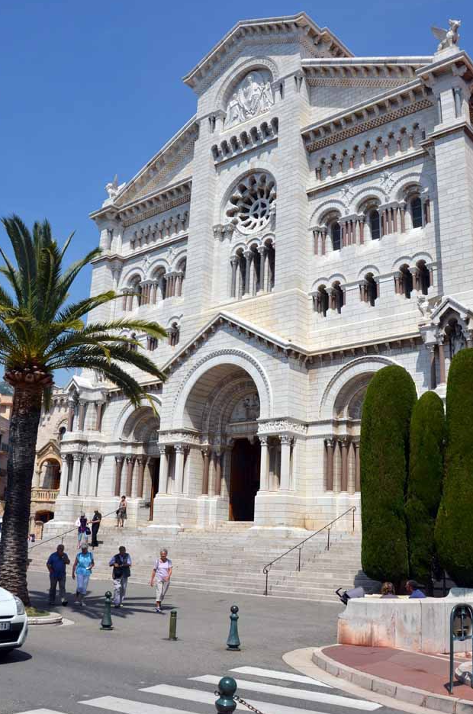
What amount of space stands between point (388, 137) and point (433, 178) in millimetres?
3314

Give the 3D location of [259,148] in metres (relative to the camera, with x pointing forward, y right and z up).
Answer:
(34.98, 1.11, 10.30)

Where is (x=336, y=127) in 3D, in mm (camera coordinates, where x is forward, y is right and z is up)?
(31740, 4464, 10316)

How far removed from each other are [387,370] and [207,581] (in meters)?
9.32

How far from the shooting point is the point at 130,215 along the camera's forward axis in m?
41.1

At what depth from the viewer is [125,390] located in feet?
69.2

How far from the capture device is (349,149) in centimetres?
3153

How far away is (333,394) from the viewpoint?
28.7 m

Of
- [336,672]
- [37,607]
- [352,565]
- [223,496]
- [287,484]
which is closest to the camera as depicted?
[336,672]

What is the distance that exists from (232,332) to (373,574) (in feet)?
48.8

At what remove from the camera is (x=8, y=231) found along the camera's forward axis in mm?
18718

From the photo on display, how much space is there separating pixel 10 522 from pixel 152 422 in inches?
790

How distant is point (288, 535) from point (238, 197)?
17373 mm

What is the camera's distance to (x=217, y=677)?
1037 centimetres

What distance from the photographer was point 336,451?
92.9 ft

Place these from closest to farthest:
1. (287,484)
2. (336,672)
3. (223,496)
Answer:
(336,672) → (287,484) → (223,496)

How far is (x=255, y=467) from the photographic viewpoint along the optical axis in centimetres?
3434

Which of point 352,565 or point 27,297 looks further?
point 352,565

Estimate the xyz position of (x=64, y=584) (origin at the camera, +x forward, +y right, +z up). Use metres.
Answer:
(19.42, -4.66, -6.17)

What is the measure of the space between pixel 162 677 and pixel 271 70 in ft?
103

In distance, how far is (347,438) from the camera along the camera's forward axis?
2831cm

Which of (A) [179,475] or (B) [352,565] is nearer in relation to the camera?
(B) [352,565]

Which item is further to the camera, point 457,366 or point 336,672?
point 457,366
